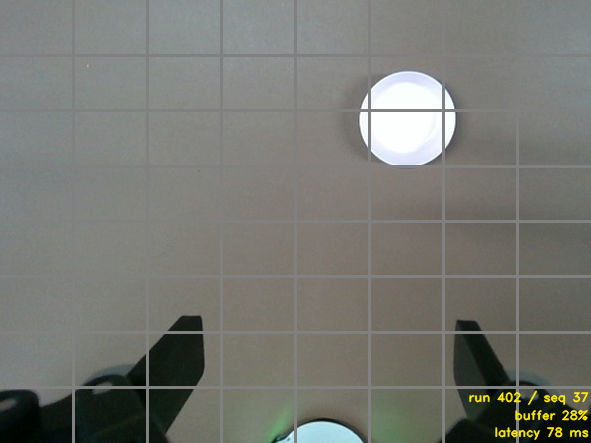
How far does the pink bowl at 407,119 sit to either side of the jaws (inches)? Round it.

right: 3

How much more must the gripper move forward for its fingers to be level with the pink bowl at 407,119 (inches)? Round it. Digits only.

17

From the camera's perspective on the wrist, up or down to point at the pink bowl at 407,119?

up

